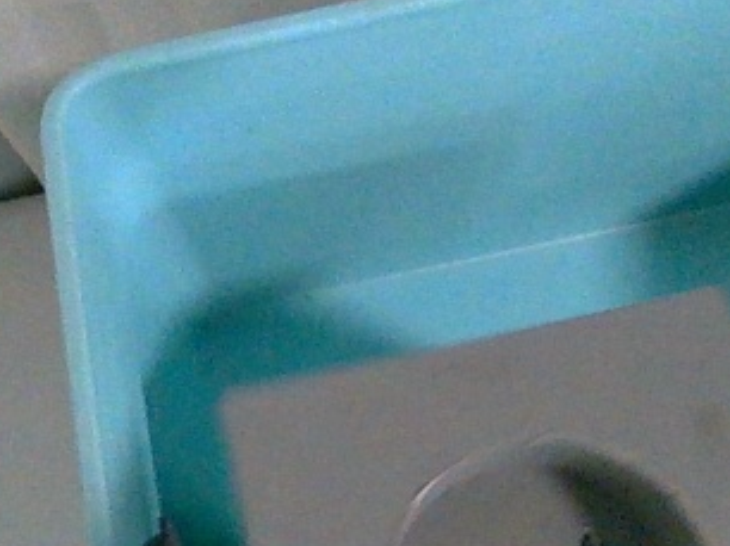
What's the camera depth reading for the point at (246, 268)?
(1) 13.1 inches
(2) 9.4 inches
2
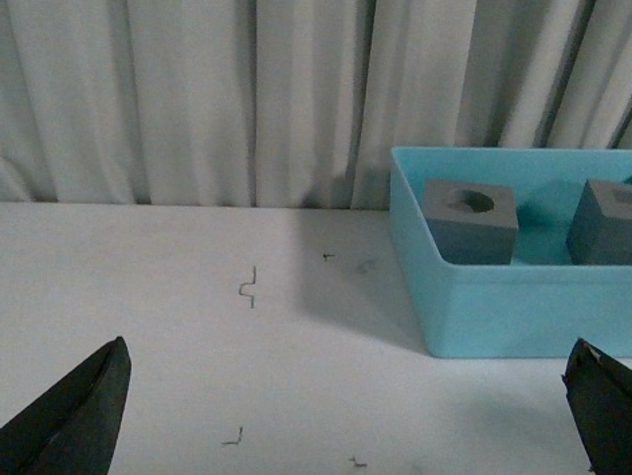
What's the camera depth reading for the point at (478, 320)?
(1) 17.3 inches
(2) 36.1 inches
1
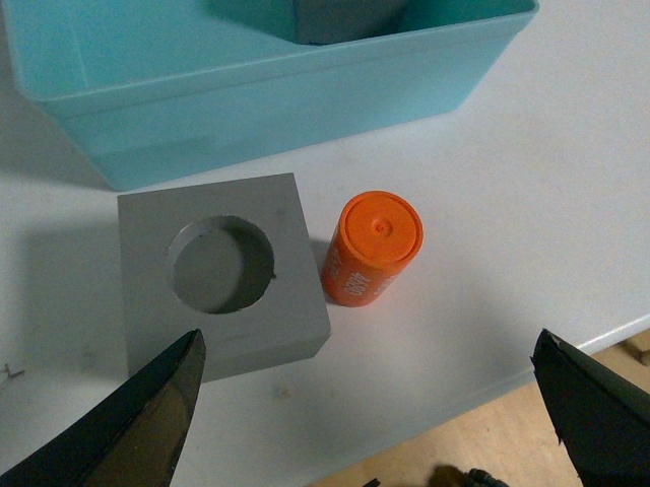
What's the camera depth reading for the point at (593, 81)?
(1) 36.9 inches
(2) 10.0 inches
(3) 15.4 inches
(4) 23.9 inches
3
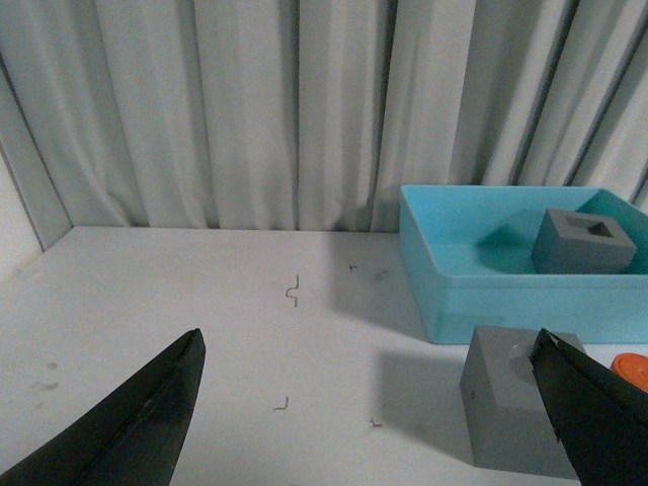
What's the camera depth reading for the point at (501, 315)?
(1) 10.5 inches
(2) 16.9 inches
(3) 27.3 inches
2
